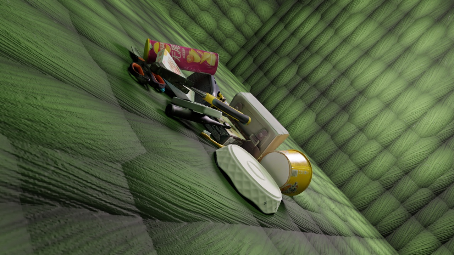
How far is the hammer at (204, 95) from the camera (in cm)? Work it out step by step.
Edges: (149, 66), (249, 122)
Real span parallel to the image plane ≈ 30.0 cm
Span in the image = √((249 - 149)² + (122 - 66)²) = 115 px
Focal length ≈ 330 px
Depth = focal length · real span / span in the image = 330 · 30.0 / 115 = 86.1 cm
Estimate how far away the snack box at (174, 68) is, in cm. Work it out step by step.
Edges: (162, 50), (192, 102)
Real span parallel to the image plane ≈ 16.4 cm
Span in the image = √((192 - 162)² + (102 - 50)²) = 60 px
Depth = focal length · real span / span in the image = 330 · 16.4 / 60 = 90.2 cm
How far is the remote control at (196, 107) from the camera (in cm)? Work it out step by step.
Edges: (172, 98), (221, 115)
Real span parallel to the image plane ≈ 12.9 cm
Span in the image = √((221 - 172)² + (115 - 98)²) = 52 px
Depth = focal length · real span / span in the image = 330 · 12.9 / 52 = 81.9 cm
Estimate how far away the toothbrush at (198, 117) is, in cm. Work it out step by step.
Edges: (165, 110), (230, 127)
Real span parallel to the image plane ≈ 16.8 cm
Span in the image = √((230 - 165)² + (127 - 110)²) = 67 px
Depth = focal length · real span / span in the image = 330 · 16.8 / 67 = 82.7 cm
